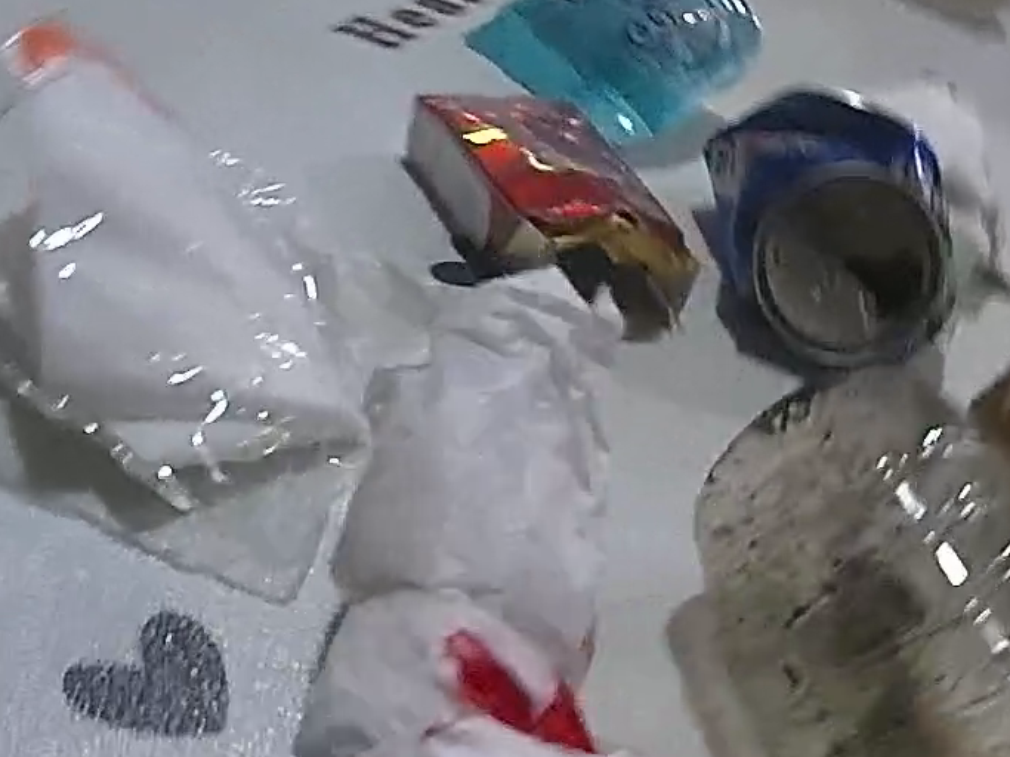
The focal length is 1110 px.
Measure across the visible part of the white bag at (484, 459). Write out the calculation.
True size ≈ 3.6 cm
Edges: (372, 435), (603, 485)
Apparent size = √((603 - 372)² + (485 - 435)²) = 236 px
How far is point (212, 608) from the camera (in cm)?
19.8
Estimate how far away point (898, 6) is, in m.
0.690
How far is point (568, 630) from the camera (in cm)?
15.4
